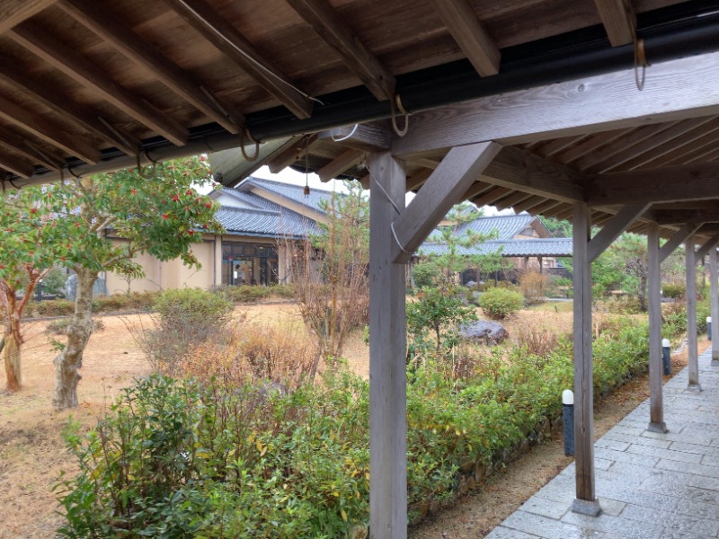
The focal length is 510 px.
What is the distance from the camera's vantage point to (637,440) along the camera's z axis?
4852 mm

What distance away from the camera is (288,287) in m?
12.2

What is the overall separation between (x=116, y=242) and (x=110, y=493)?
986 centimetres

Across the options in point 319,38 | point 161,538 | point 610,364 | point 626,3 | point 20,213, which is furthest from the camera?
point 610,364

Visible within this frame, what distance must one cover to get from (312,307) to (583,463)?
4725 millimetres

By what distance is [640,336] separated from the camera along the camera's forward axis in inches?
340

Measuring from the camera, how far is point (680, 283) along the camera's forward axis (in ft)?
55.8

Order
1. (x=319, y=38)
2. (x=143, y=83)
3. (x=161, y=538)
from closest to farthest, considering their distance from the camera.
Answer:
1. (x=319, y=38)
2. (x=143, y=83)
3. (x=161, y=538)

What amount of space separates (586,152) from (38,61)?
9.46ft

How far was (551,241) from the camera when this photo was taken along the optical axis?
20969mm

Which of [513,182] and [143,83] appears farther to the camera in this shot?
[513,182]

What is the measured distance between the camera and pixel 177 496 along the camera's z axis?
86.4 inches

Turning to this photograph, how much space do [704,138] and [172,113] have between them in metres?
3.31

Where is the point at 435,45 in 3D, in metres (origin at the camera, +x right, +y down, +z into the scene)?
(0.19, -0.55, 1.27)

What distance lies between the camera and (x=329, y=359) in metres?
4.38

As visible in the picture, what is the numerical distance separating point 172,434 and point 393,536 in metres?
1.12

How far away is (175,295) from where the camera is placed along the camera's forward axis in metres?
8.04

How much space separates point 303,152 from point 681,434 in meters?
4.80

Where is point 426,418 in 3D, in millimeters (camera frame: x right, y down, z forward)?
(466, 1035, 3580)

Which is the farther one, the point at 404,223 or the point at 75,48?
the point at 404,223

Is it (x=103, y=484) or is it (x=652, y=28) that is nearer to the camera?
(x=652, y=28)

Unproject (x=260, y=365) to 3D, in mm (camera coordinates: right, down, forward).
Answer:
(-1134, 1093, 5875)

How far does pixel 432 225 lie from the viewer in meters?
2.12
